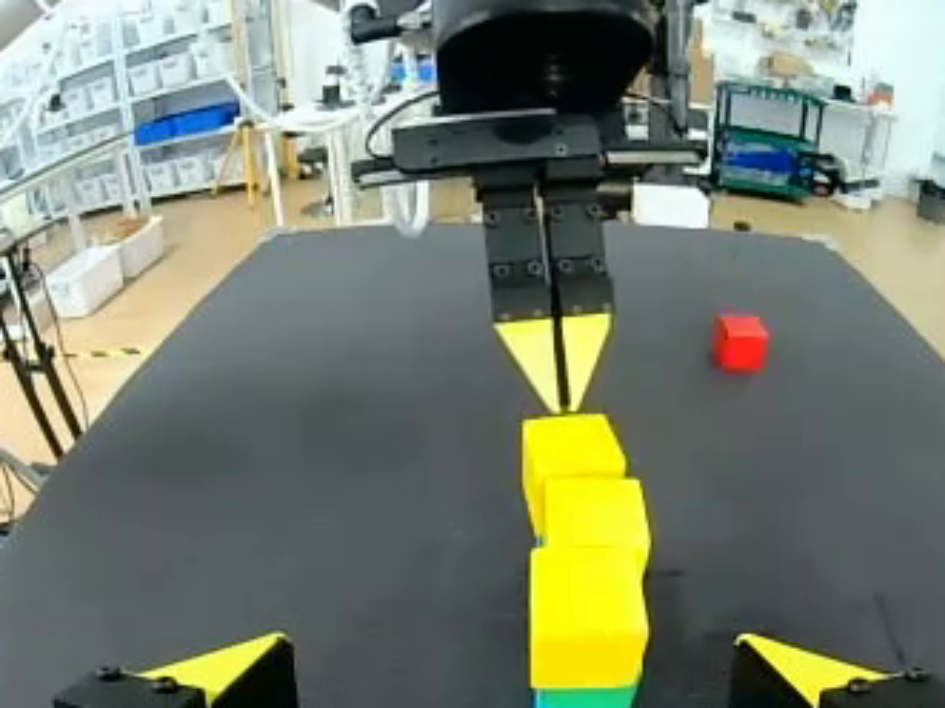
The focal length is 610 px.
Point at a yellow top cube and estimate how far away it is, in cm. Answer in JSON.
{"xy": [589, 512], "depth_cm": 18.1}
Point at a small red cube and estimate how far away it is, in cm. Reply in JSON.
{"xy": [740, 341], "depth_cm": 40.3}
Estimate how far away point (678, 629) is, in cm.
24.6
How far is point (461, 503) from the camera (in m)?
0.308
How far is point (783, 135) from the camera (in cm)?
357.4
